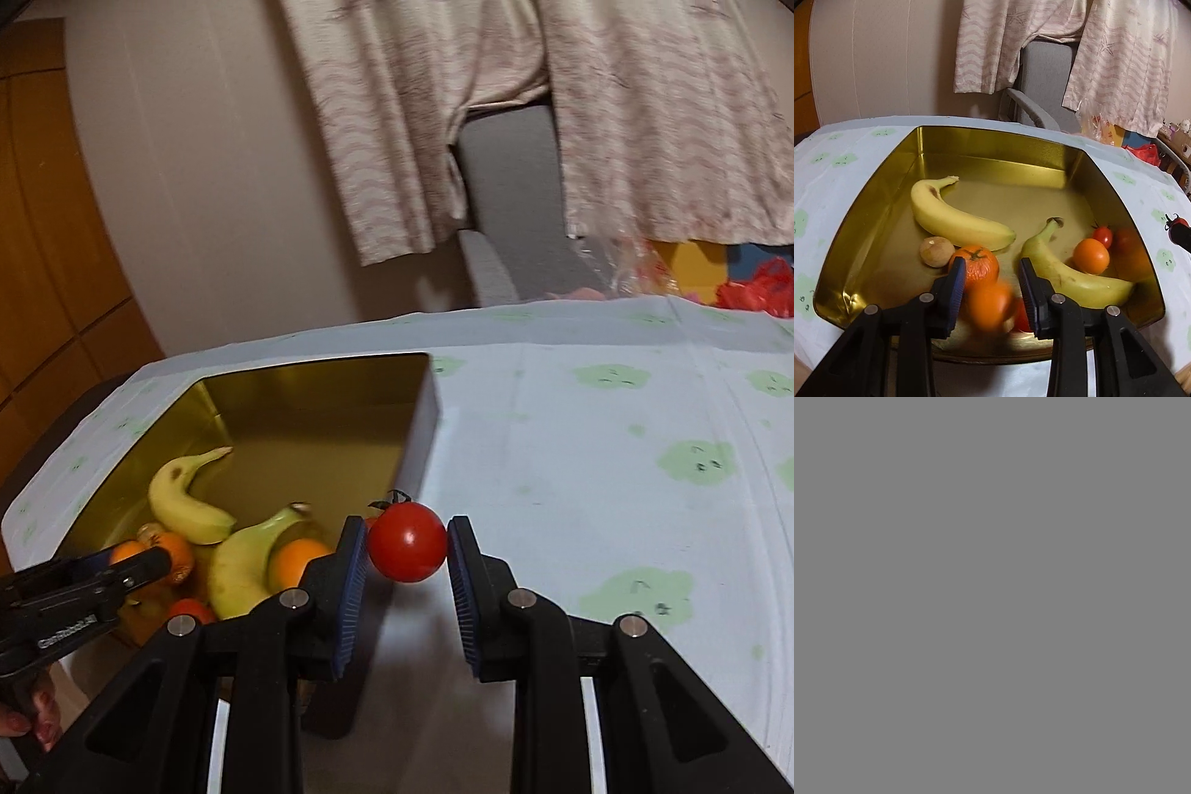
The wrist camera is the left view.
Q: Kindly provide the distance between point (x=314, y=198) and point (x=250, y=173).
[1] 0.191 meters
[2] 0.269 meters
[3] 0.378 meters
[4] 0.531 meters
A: 2
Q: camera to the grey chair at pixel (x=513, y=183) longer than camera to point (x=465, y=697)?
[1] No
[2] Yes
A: 2
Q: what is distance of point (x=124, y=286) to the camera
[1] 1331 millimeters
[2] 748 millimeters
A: 1
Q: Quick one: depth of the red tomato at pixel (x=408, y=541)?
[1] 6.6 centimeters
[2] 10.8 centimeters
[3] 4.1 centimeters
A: 2
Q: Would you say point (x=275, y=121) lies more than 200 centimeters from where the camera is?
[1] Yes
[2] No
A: 2
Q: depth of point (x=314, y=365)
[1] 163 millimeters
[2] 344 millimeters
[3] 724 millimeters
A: 2
